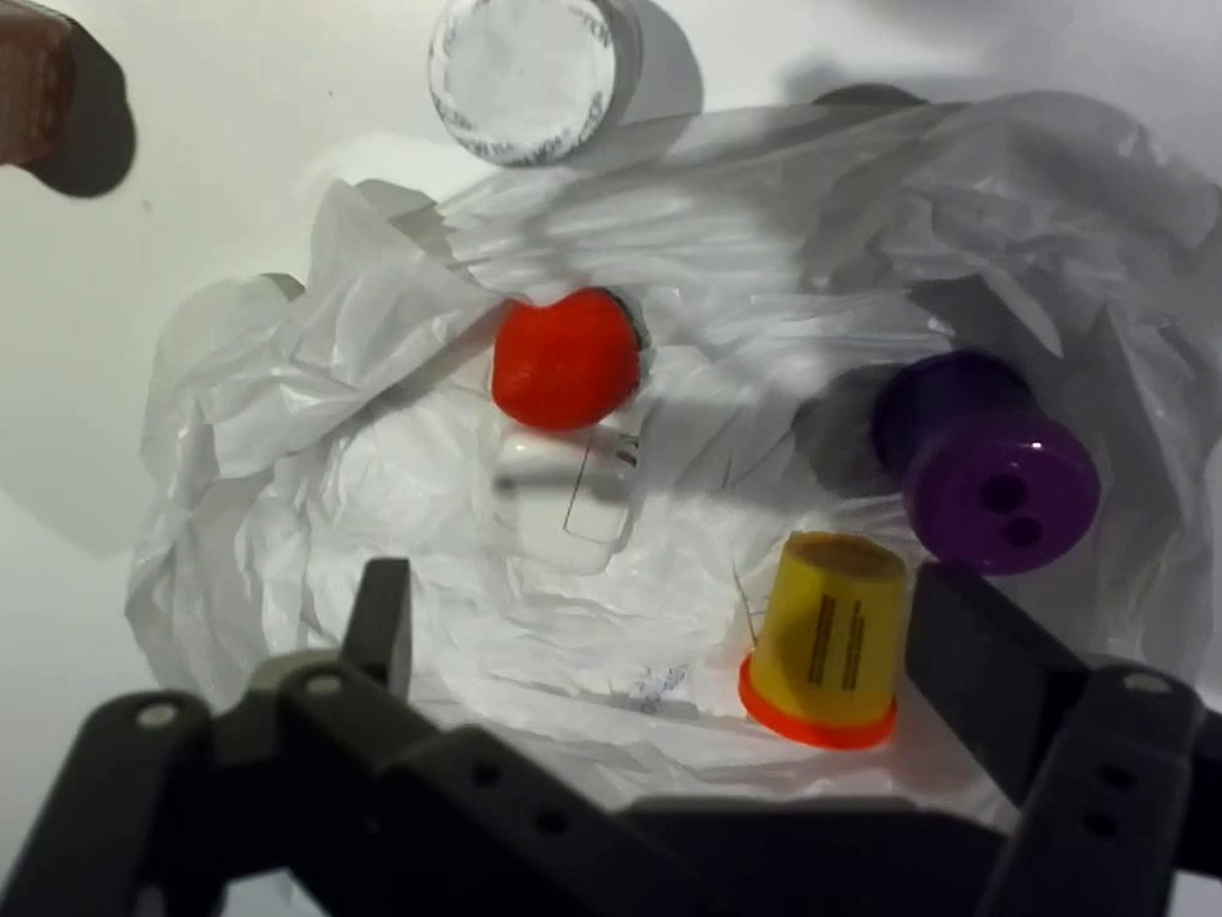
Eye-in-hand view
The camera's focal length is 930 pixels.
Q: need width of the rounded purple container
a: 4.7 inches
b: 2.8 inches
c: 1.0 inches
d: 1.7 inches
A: d
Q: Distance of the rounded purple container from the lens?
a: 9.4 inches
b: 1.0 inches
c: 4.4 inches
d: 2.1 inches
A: a
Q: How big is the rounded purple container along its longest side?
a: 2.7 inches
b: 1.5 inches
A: a
